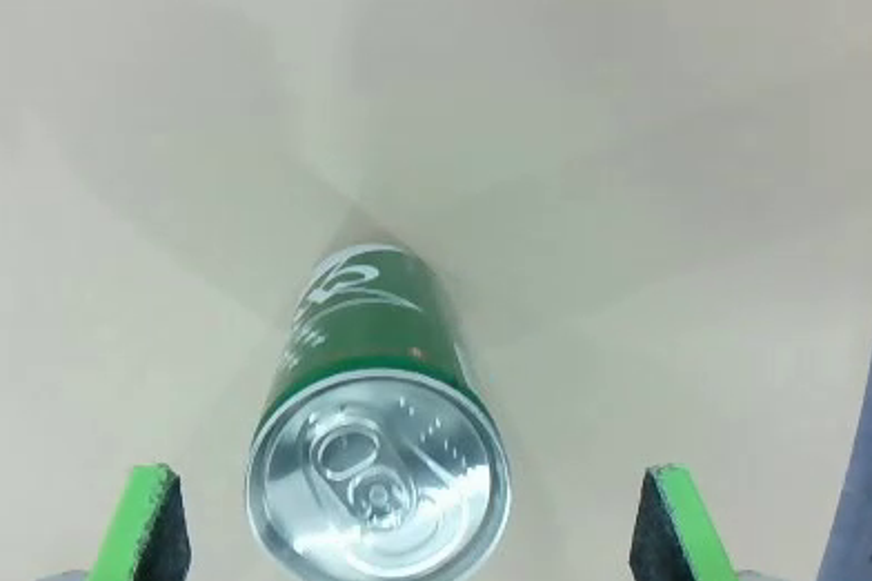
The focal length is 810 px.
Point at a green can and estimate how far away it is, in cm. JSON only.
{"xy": [377, 481], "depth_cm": 15.5}
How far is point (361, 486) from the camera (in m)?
0.155
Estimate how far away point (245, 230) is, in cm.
27.8
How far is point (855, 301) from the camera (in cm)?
29.2
